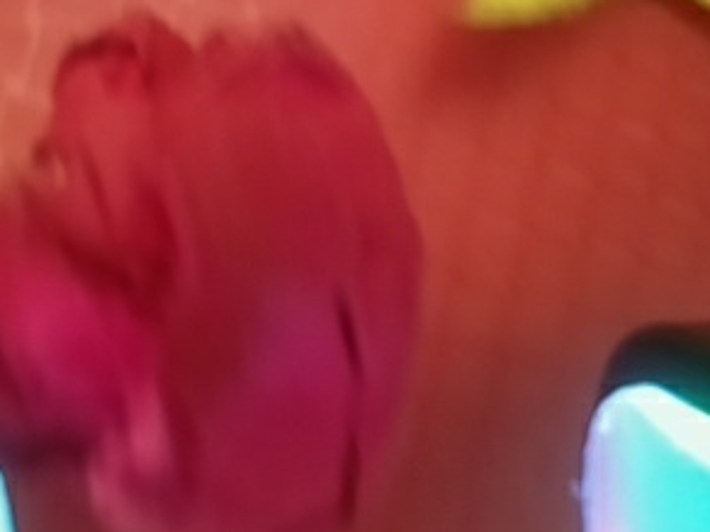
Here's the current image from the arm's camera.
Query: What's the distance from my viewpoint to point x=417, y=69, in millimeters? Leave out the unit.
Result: 101
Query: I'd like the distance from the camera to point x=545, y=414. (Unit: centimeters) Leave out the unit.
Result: 10.8
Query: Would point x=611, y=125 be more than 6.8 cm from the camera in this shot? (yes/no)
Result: yes
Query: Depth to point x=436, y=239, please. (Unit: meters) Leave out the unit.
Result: 0.103
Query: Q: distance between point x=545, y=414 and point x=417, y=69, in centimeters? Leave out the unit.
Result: 4.8
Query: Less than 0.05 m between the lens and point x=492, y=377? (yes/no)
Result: no
